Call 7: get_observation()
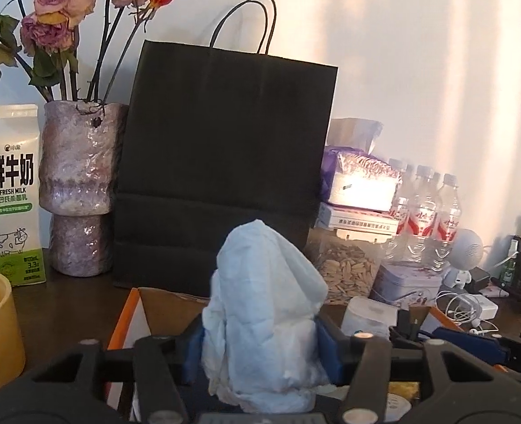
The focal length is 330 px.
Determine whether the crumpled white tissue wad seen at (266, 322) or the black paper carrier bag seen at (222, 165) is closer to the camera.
The crumpled white tissue wad is nearer.
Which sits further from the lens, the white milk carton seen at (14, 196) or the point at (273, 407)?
Looks like the white milk carton seen at (14, 196).
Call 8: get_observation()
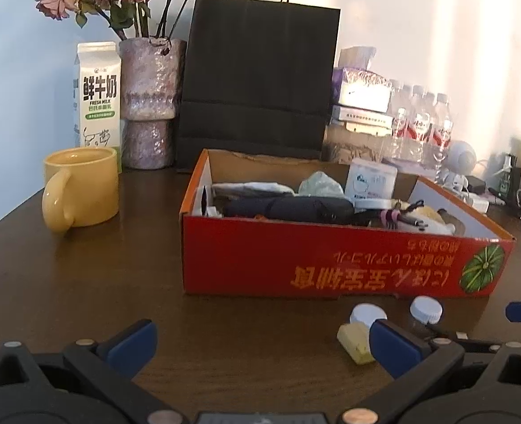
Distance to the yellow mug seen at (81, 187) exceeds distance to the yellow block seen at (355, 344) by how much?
The gap is 12.5 centimeters.
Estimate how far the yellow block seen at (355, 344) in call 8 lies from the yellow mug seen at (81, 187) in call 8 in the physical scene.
About 32.1 centimeters, straight-line.
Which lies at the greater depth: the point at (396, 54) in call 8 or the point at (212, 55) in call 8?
The more distant is the point at (396, 54) in call 8.
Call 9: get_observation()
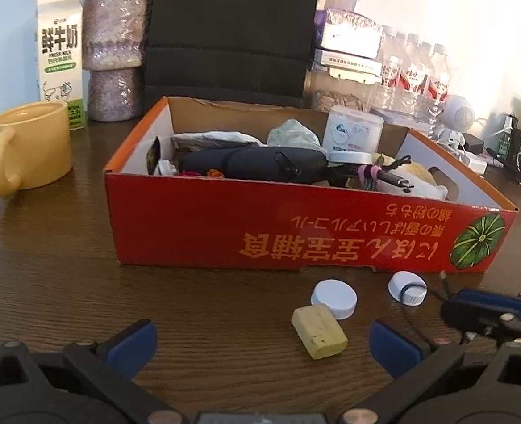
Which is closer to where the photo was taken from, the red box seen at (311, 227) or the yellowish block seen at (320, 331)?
the yellowish block
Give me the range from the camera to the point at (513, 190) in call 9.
About 53.5 centimeters from the camera.
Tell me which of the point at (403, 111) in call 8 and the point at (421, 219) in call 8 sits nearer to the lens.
Pretty sure it's the point at (421, 219) in call 8.
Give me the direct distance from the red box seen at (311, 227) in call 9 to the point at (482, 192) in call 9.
Estimated: 20.3 centimeters.
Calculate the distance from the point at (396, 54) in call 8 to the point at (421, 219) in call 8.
Approximately 50.8 centimeters.
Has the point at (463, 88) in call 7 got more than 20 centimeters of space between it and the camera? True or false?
True.
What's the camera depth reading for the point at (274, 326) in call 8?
It's 24.2 centimeters away.
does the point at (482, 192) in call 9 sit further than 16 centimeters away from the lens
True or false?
True.
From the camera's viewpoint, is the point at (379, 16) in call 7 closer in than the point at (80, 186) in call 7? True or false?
False.
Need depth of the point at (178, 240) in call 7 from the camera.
I'd estimate 43.0 centimeters.
